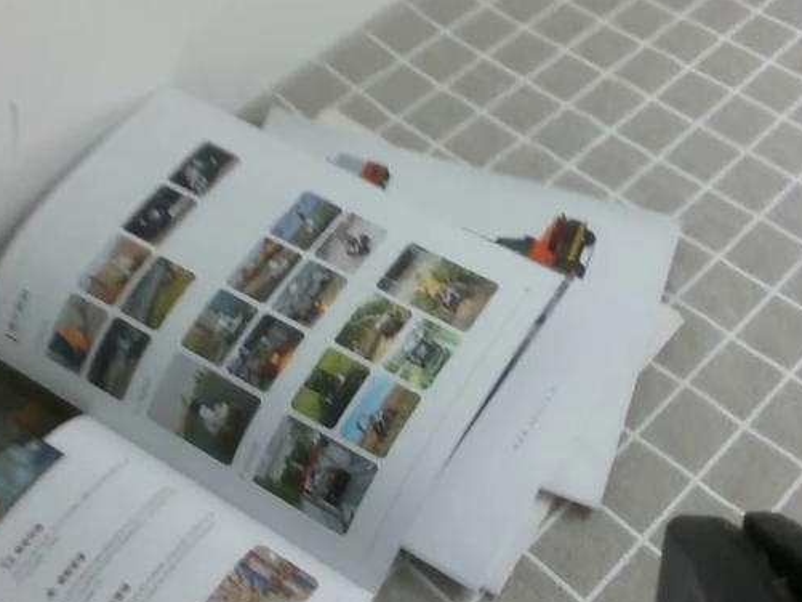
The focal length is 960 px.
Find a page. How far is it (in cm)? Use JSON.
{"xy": [285, 330], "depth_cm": 54.8}
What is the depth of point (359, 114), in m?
0.73
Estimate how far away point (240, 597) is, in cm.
48.7
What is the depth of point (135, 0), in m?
0.58
